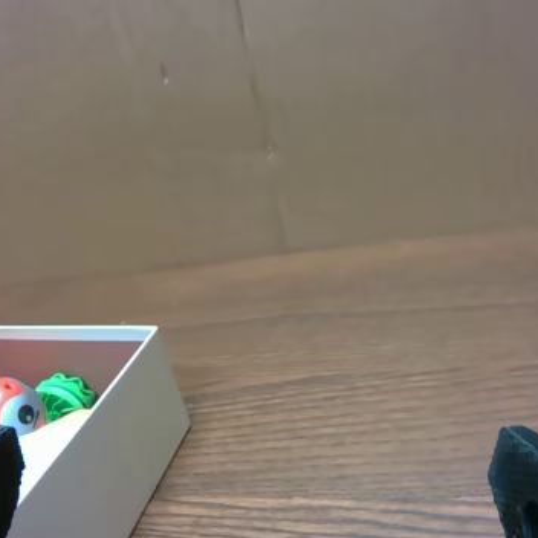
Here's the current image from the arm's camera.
How far must you still advance to be level with the green toy? Round it. Spell it out.
Answer: nine inches
Please say whether the green toy lies to the right of the robot's hand. Answer yes or no.
Answer: no
